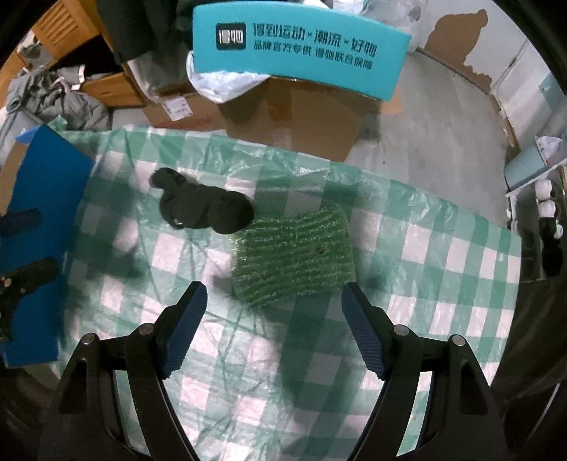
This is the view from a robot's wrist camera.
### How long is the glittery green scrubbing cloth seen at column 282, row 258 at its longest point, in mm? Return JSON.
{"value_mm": 103}

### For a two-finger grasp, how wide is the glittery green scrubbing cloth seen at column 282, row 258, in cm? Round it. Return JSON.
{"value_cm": 7}

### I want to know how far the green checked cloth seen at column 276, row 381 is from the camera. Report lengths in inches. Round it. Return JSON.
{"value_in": 7}

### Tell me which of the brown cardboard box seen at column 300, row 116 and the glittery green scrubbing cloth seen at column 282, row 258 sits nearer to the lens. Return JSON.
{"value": "glittery green scrubbing cloth"}

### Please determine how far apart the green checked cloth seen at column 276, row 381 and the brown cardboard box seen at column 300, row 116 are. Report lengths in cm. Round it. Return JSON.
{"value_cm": 45}

